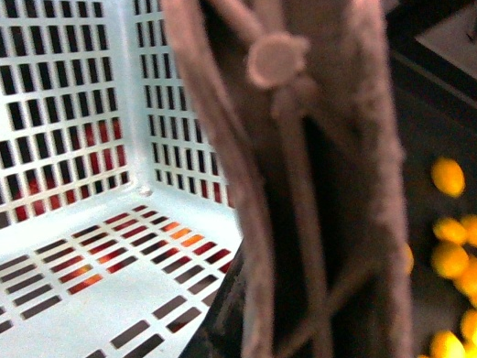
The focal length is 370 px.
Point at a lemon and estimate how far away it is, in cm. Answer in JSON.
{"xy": [449, 256], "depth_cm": 76.1}
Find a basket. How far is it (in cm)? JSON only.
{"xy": [91, 235], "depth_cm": 30.4}
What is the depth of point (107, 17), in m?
0.296
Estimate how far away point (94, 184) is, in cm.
32.7
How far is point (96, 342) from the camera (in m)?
0.218
